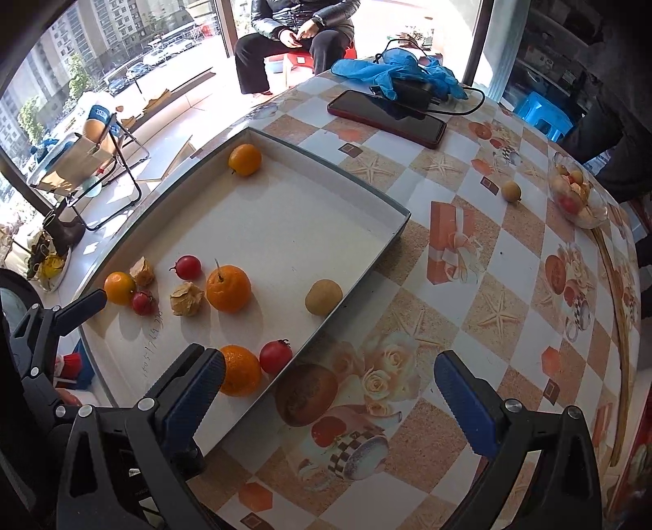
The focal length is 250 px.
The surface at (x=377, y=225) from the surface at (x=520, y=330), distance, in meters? 0.173 meters
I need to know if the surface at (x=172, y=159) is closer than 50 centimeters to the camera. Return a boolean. false
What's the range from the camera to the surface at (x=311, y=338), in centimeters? 15.7 centimeters
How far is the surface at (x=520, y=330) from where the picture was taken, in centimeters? 18.5 centimeters
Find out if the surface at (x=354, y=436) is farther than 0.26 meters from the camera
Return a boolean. false
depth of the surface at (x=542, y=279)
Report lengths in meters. 0.203 meters
